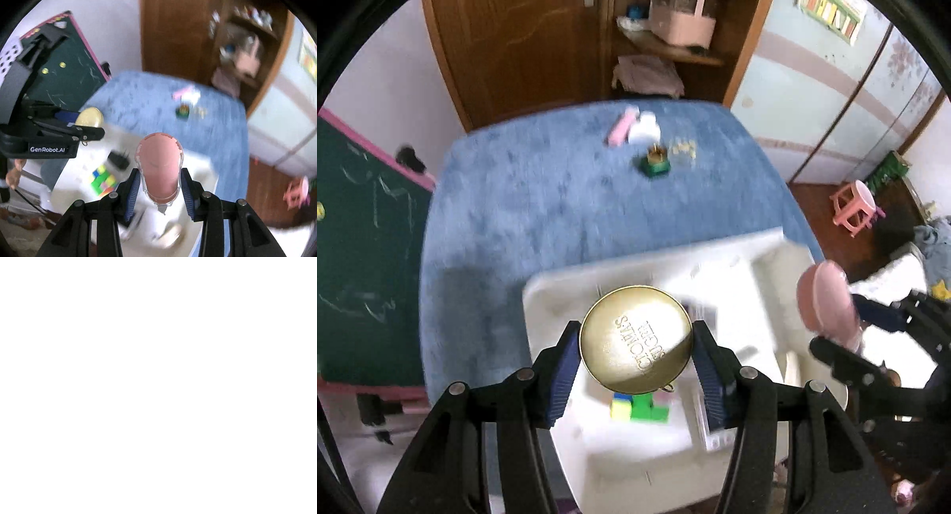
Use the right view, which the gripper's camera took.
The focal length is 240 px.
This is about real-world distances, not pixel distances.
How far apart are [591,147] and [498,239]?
0.211 metres

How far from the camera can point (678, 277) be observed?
0.284 meters

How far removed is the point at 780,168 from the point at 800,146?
7.54 inches

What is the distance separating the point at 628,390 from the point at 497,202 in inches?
13.17

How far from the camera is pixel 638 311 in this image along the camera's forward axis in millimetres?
100

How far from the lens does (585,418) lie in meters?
0.224

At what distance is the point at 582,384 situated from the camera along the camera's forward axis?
23.9 centimetres

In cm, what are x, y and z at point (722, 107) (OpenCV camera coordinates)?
(20.8, -37.5, 46.4)

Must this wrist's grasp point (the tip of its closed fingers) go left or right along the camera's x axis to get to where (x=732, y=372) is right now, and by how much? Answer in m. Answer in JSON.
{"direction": "right", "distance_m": 0.033}

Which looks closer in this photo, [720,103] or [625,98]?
[720,103]

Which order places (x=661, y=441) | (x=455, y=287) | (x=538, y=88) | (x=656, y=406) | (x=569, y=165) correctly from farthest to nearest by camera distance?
(x=538, y=88) → (x=569, y=165) → (x=455, y=287) → (x=661, y=441) → (x=656, y=406)

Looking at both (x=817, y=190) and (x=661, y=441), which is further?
(x=817, y=190)

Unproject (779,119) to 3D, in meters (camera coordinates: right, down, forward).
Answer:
(0.629, -0.636, 0.782)

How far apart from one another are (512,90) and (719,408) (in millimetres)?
1468

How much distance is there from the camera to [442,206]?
1.006 feet

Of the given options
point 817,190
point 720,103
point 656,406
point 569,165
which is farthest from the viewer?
point 817,190

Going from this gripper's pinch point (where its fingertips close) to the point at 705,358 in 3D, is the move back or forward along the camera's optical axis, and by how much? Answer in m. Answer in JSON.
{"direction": "back", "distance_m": 0.045}

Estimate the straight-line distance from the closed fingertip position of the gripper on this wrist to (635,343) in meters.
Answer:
0.031

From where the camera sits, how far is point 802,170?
3.810ft

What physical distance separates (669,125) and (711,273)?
302 mm

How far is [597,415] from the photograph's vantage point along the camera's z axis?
0.226 meters

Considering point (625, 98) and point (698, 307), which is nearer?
point (698, 307)

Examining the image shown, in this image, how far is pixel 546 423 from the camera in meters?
0.060

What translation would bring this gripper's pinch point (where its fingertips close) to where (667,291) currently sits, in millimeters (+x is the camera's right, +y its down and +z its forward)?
(38, -3, 155)

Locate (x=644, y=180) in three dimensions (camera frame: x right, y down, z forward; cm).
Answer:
(1.4, -12.6, 35.0)

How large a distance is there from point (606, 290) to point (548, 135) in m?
0.312

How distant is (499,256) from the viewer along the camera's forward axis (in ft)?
0.939
